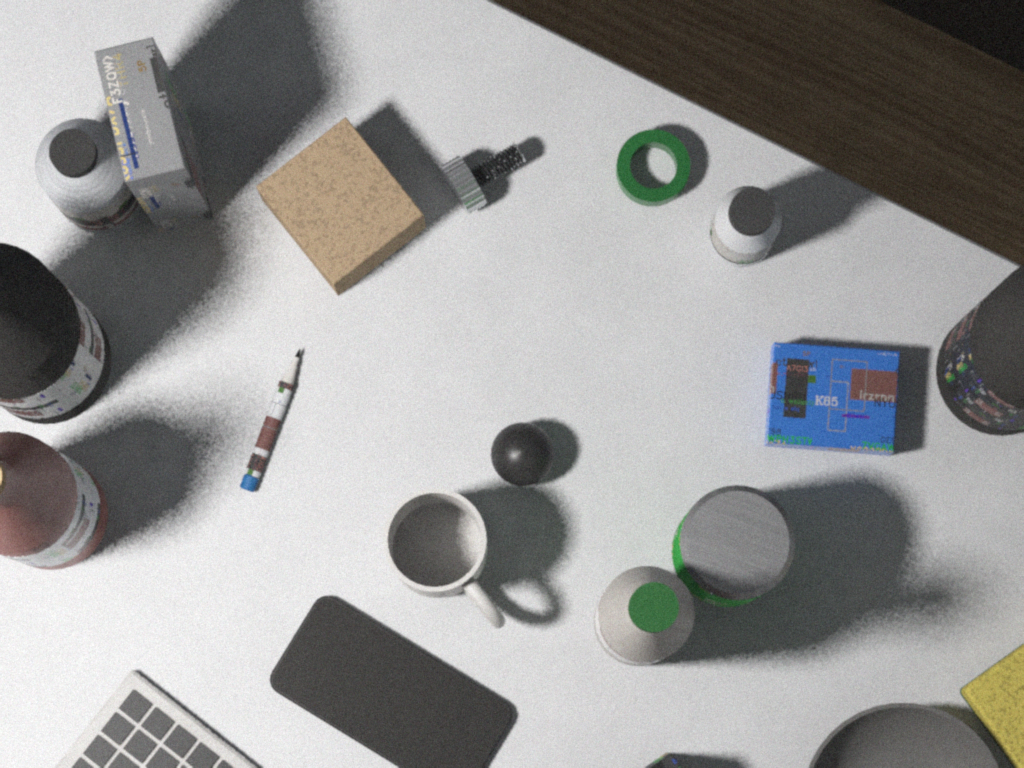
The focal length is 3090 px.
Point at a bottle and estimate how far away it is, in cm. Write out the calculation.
Pixel: (85, 176)
Edges: (45, 192), (120, 164)
Size in the image = √((120 - 45)² + (192 - 164)²) = 80 px
Actual size ≈ 5.2 cm
Distance from the camera = focal length · actual size / size in the image = 3090 · 5.2 / 80 = 200.8 cm
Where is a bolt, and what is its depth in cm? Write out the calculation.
Pixel: (478, 175)
Edges: (452, 191), (519, 151)
Size in the image = √((519 - 452)² + (191 - 151)²) = 78 px
Actual size ≈ 5.5 cm
Distance from the camera = focal length · actual size / size in the image = 3090 · 5.5 / 78 = 217.9 cm
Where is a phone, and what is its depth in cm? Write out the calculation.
Pixel: (387, 692)
Edges: (293, 637), (488, 756)
Size in the image = √((488 - 293)² + (756 - 637)²) = 228 px
Actual size ≈ 15.3 cm
Distance from the camera = focal length · actual size / size in the image = 3090 · 15.3 / 228 = 207.4 cm
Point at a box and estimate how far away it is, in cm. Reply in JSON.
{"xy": [153, 134], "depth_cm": 192.9}
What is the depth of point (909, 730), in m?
2.065
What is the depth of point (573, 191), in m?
2.120
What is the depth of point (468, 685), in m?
2.073
